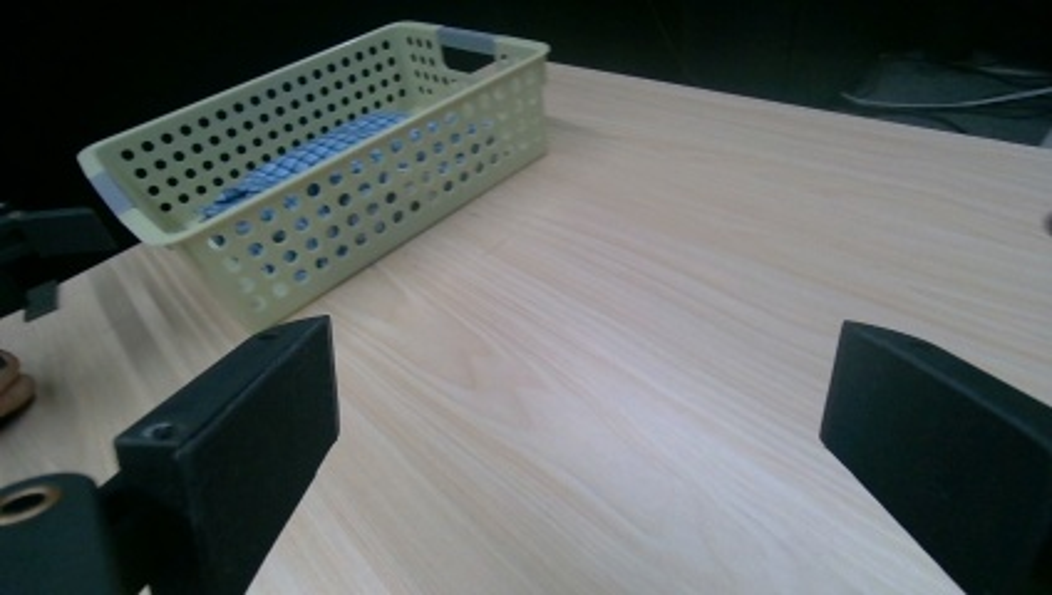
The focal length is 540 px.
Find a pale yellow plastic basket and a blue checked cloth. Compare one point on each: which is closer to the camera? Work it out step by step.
Pale yellow plastic basket: at (276, 251), depth ≈ 31.7 cm
Blue checked cloth: at (311, 149), depth ≈ 41.3 cm
Compare the depths: 31.7 < 41.3
Closer: pale yellow plastic basket
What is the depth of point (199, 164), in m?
0.44
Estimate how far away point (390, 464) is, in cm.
25.3
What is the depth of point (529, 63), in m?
0.39
